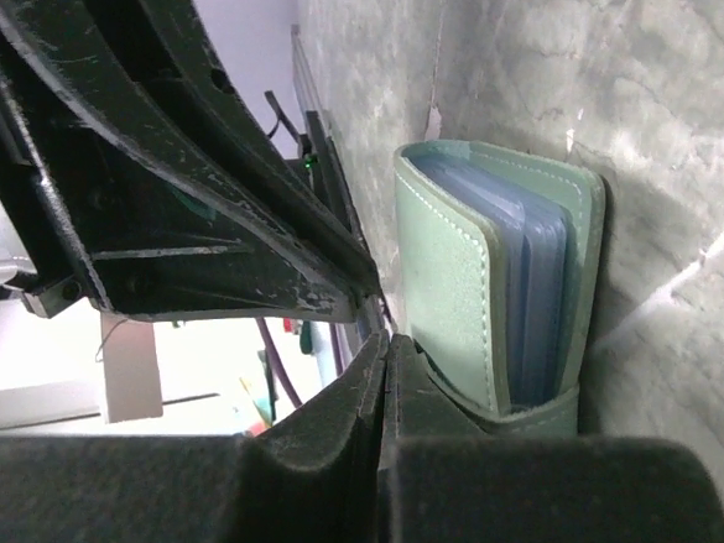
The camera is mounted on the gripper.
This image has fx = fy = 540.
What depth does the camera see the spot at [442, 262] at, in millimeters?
115 millimeters
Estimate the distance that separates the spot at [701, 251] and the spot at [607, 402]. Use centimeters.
4 centimeters
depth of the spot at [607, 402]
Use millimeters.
93 millimeters
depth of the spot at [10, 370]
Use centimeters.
278 centimeters
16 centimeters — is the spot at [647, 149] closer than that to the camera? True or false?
True
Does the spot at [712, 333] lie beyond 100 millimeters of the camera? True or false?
False
